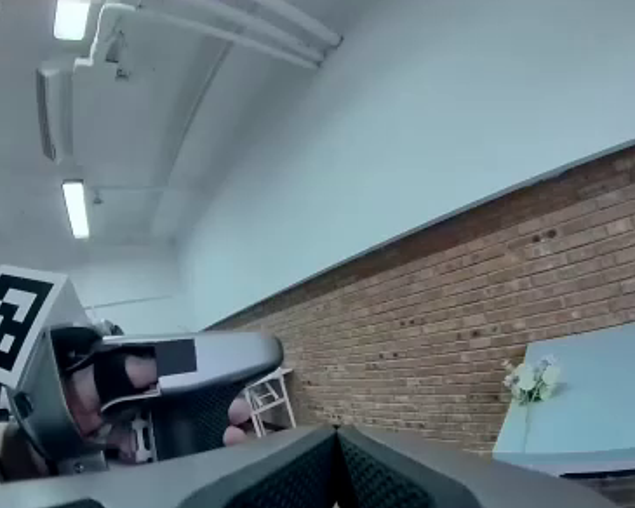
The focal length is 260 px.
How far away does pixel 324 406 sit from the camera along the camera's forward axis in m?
1.932

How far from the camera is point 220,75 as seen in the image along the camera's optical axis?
1.933 metres

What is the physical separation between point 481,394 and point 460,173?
108.6 centimetres

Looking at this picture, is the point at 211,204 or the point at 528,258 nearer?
the point at 528,258

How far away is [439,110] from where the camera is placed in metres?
1.109

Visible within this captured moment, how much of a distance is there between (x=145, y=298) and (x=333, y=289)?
3.672m

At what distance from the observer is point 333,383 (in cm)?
184.6

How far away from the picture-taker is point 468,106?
100.7cm

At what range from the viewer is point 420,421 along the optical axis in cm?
130.6

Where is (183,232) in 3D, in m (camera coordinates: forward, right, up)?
(3.968, -2.099, 0.378)

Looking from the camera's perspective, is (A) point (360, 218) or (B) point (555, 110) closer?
(B) point (555, 110)

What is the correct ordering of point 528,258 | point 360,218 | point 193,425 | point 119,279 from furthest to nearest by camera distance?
point 119,279
point 360,218
point 528,258
point 193,425

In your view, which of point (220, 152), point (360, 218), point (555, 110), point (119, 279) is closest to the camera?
point (555, 110)

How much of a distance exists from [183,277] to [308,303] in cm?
298.4

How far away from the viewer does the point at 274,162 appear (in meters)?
2.072

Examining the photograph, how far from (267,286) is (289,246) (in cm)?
47.5

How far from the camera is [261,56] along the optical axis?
1843mm

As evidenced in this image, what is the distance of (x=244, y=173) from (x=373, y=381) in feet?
6.869

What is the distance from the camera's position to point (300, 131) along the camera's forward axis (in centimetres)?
183.6

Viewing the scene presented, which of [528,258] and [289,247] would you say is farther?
[289,247]

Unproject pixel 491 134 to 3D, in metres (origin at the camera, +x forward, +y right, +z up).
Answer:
(0.947, 0.713, 0.526)

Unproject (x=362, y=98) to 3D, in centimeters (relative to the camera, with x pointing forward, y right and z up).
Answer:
(143.2, 24.6, 91.0)

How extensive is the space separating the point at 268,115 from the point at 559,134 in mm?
2023
